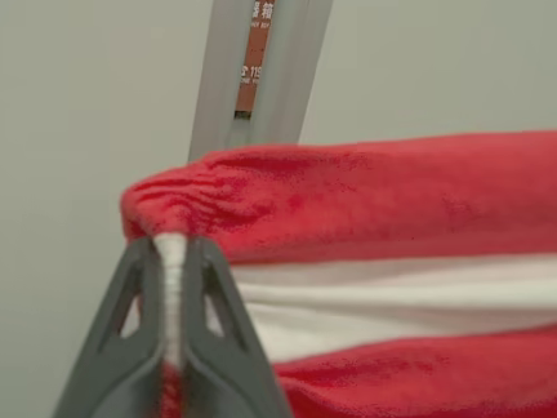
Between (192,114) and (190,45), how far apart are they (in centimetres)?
4.8

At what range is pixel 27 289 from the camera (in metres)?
0.452

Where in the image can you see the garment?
(552, 336)

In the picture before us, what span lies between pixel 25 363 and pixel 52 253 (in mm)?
101

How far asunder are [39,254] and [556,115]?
416mm

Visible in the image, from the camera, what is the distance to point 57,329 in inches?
18.66

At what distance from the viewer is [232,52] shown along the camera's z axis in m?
0.441

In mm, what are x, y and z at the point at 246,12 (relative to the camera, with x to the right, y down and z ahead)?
(-21, -134, 433)

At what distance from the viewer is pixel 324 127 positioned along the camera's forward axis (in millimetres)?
479

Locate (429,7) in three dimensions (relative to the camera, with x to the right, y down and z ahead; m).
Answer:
(0.104, -0.142, 0.470)

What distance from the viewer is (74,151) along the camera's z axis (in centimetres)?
42.6

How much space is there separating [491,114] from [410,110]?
0.069 meters

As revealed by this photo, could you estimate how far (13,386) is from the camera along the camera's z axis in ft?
1.575

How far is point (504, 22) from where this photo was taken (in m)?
0.495

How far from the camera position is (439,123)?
509mm
